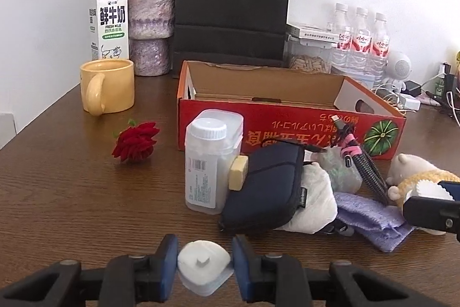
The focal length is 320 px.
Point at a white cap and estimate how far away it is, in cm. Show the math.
Pixel: (208, 128)
Edge pixels: (190, 128), (226, 128)
Span in the image = 226 - 190 = 36 px
Real span ≈ 3.0 cm
Depth = focal length * real span / span in the image = 320 * 3.0 / 36 = 26.7 cm
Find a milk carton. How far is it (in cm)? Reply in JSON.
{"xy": [108, 21], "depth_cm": 60.9}
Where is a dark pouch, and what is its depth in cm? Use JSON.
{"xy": [265, 193], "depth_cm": 26.9}
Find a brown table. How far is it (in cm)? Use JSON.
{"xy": [39, 195], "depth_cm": 31.0}
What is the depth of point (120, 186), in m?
0.333
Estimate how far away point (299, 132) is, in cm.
39.8
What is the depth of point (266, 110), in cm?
37.9
